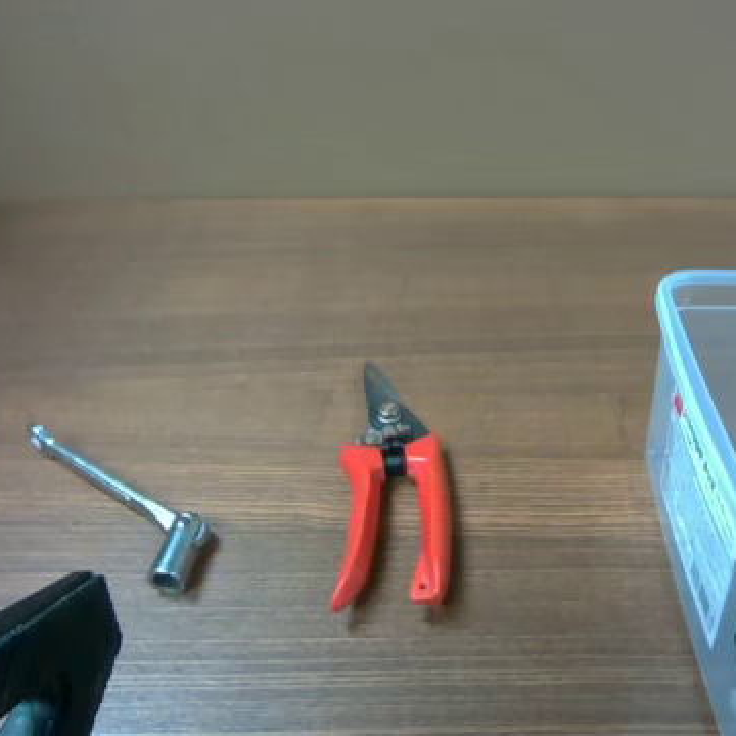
### what is distance of the printed label to the camera
(Unit: inches) A rough figure will do.
8 inches

### How far is the red pliers in front of your fingers, counting only the direction they point, in inches? A rough figure will do.
9 inches

### what's the side-to-side gap from the fingers to the printed label
(Unit: inches) A rough figure will do.
Right by 3 inches

